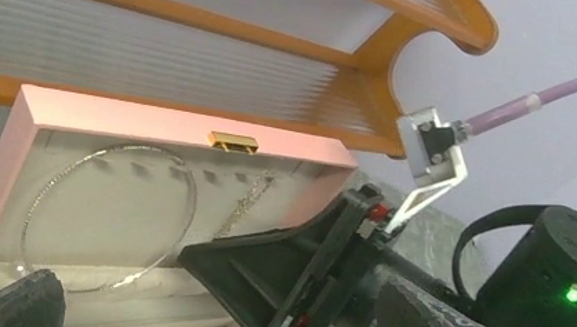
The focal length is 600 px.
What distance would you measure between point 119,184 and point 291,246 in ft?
0.343

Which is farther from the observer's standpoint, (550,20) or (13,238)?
(550,20)

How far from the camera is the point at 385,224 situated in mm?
321

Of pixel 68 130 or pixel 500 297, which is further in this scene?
pixel 500 297

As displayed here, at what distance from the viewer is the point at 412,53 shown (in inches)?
31.00

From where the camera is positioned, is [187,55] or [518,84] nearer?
[187,55]

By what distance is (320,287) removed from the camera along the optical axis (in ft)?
1.070

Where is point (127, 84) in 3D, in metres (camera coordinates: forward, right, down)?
(0.479, -0.130, -0.063)

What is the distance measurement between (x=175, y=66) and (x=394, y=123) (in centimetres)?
28.7

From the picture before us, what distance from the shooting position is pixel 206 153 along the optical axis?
35.6cm

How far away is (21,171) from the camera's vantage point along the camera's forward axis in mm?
292

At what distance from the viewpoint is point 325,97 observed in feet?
2.167

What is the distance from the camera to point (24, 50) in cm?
41.8

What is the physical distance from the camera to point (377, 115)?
28.03 inches

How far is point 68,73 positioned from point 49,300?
34.1 centimetres

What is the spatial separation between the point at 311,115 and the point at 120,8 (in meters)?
0.215

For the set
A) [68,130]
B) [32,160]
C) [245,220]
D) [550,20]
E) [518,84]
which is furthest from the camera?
[518,84]

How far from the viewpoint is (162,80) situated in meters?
0.507

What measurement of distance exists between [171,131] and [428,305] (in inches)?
8.43

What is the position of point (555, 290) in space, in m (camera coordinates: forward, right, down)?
(0.277, 0.121, 0.058)

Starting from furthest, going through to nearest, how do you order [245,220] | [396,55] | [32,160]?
[396,55], [245,220], [32,160]

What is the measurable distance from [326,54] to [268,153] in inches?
14.77

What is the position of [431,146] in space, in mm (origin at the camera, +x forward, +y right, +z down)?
(327, 76, -8)
